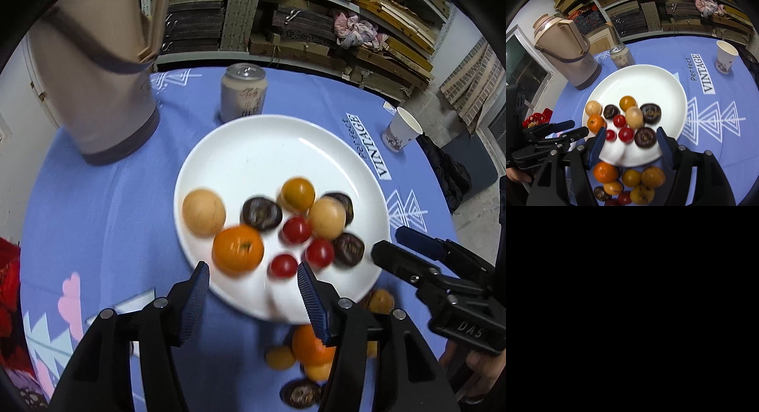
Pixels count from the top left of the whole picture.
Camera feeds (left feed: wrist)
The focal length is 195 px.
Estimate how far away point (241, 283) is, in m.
0.179
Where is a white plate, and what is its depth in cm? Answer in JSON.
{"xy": [269, 152], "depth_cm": 25.8}
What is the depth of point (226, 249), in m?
0.160
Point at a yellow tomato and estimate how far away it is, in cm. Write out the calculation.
Position in the image: (298, 194)
Edges: (280, 194), (315, 196)
Apparent size = sqrt((315 - 280)^2 + (196 - 194)^2) = 35 px
Actual size ≈ 3.8 cm
Depth = focal length * actual size / apparent size = 195 * 3.8 / 35 = 21.2 cm
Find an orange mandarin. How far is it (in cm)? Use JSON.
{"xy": [238, 249], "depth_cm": 16.0}
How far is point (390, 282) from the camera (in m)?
0.213
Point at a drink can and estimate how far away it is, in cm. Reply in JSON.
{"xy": [244, 92], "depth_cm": 21.5}
